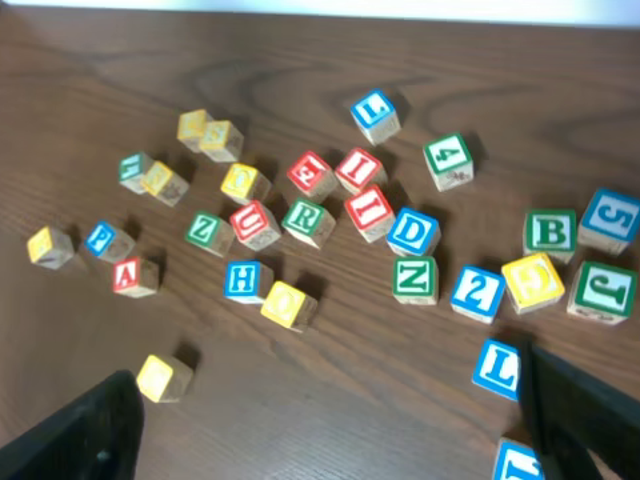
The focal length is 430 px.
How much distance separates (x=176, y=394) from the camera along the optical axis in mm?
371

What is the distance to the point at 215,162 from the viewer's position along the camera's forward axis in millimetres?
455

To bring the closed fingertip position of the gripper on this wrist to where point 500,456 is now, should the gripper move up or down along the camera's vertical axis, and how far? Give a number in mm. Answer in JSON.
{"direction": "down", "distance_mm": 96}

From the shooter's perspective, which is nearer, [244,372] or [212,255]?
[244,372]

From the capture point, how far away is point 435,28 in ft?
1.36

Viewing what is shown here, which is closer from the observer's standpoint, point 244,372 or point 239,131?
point 244,372

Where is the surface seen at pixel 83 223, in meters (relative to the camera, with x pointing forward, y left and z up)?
(0.494, 0.274, 0.019)

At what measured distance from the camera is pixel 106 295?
1.468ft

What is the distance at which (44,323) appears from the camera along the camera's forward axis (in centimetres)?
46.5

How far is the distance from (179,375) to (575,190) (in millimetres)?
350

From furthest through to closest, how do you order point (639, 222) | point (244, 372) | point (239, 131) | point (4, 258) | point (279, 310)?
point (4, 258), point (239, 131), point (244, 372), point (279, 310), point (639, 222)

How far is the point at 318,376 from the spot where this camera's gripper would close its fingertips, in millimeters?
261

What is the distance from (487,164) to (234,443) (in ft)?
1.01

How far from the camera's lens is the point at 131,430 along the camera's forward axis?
0.301 ft

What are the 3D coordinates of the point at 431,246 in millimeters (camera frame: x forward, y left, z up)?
(330, -84, -5)

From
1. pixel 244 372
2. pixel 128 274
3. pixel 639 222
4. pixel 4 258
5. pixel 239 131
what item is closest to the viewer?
pixel 639 222

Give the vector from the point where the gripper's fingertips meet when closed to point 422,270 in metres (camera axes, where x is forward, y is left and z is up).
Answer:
(0.218, -0.075, 0.013)

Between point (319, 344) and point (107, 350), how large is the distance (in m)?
0.22

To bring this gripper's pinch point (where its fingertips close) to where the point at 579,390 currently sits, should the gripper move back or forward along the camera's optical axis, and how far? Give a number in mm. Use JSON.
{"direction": "back", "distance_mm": 22}

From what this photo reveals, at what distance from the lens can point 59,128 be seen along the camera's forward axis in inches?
22.46

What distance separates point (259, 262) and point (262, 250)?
11 millimetres

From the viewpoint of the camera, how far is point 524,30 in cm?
38.1

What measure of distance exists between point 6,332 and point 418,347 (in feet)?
1.50

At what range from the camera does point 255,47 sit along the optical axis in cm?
49.0

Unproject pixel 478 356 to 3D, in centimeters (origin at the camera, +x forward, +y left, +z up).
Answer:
(31.0, -11.3, -8.3)

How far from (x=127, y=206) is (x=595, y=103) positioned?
0.46 meters

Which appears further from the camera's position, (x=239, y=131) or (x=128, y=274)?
(x=239, y=131)
